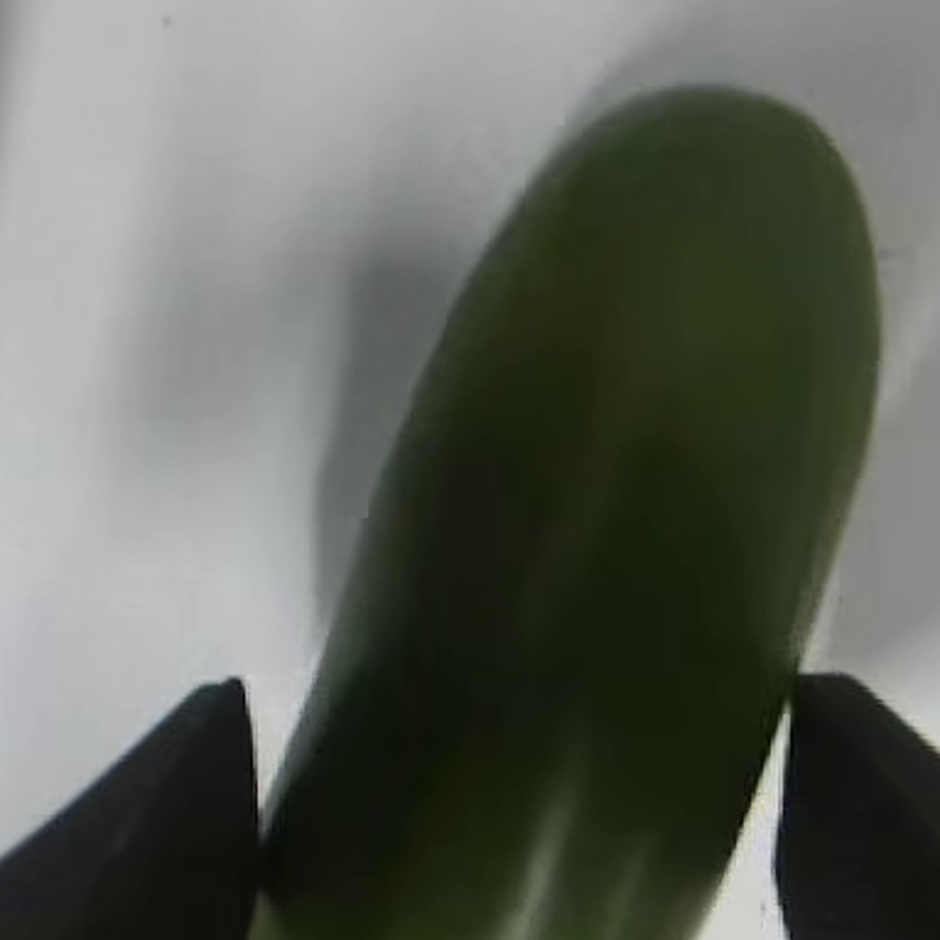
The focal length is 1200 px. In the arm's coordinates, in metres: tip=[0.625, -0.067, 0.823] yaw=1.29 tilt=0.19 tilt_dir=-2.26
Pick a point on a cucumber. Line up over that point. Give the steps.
Cucumber: at (600, 582)
Spot straight below the gripper: (519, 765)
Gap right in the image ≈ 0.008 m
Gap up in the image ≈ 0.023 m
Image right, in the arm's axes = (cos(yaw), sin(yaw)) = (cos(1.29), sin(1.29)) = (0.277, 0.961)
Image up, in the arm's axes = (-sin(yaw), cos(yaw)) = (-0.961, 0.277)
Move = gap right * image right + gap up * image up = 0.008 * (0.277, 0.961) + 0.023 * (-0.961, 0.277) = (-0.020, 0.014) m
Goal = tip + move = (0.625, -0.067) + (-0.020, 0.014) = (0.605, -0.053) m
Length of the move = sqrt((-0.020)^2 + 0.014^2) = 0.024 m
Already lined up (within 0.02 m)? 0.024 >= 0.02, so no
